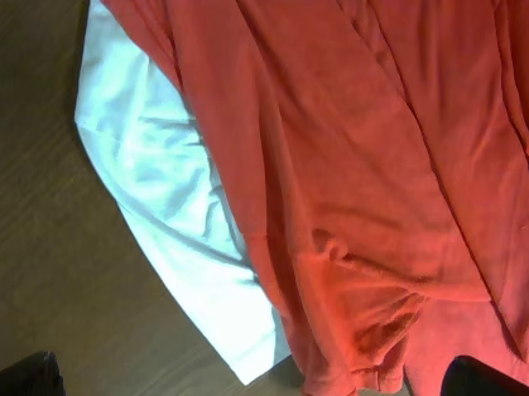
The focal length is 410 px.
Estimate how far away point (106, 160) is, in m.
0.26
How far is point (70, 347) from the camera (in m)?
0.30
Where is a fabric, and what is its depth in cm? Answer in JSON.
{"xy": [144, 145], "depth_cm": 26.2}
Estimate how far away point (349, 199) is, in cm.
26.1
